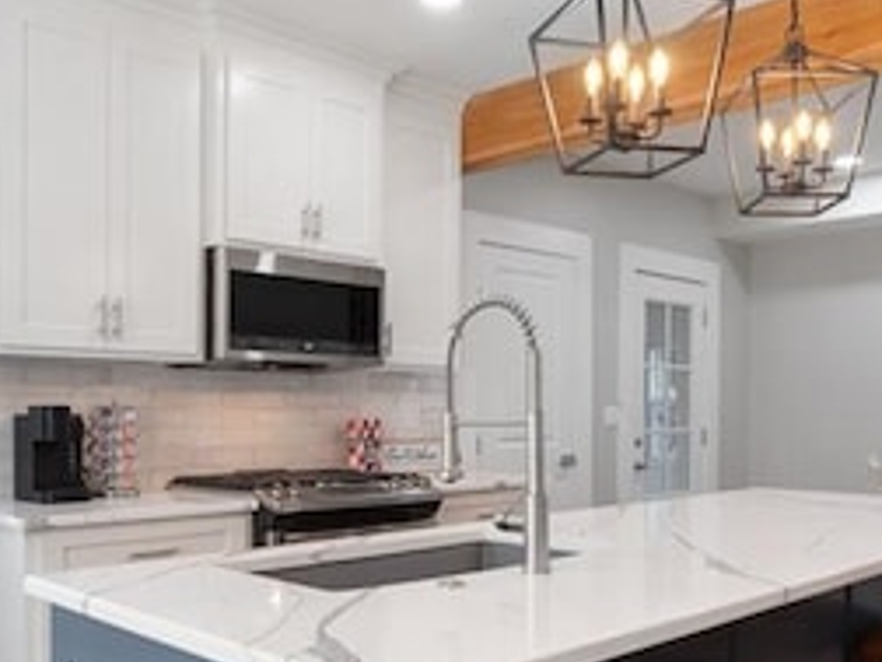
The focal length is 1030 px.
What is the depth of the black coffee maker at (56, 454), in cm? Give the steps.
Opposite edges: (52, 404), (51, 504)
Real span: about 31.5 cm
Span in pixels = sqrt((52 - 51)^2 + (504 - 404)^2) = 100 px
Depth = focal length * real span / span in pixels = 1030 * 31.5 / 100 = 324.4 cm
